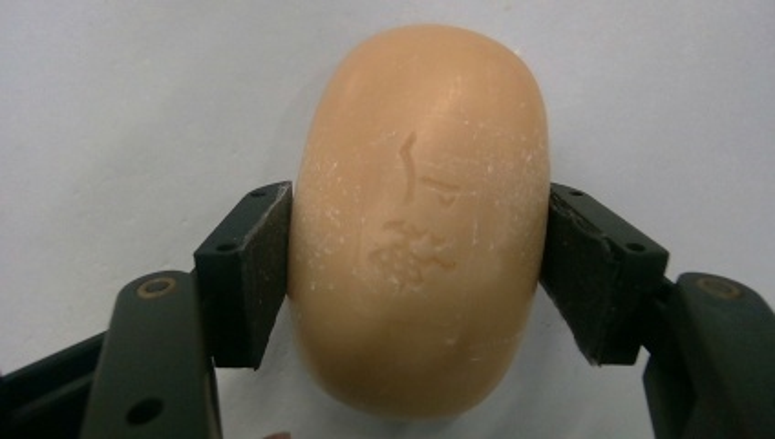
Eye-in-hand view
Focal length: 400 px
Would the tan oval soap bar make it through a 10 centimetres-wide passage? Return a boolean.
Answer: true
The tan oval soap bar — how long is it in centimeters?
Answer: Estimated 8.6 centimetres.
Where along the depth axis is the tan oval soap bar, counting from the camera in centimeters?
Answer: Its depth is about 7.8 centimetres.
